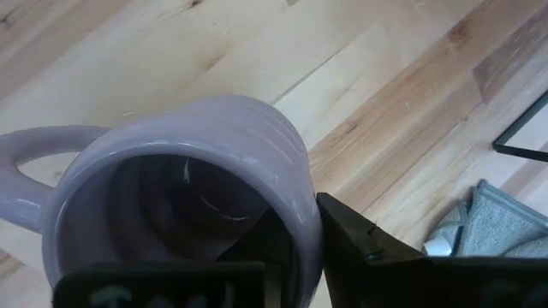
To get the mug seen at <132, 204> sliding away from the handle seen at <27, 196>, which side of it do I hit, left or right, camera view? left
If a scanner bar swept this photo starting at its right side, which would it pass over sooner, the mug seen at <132, 204> or the handle seen at <27, 196>? the mug
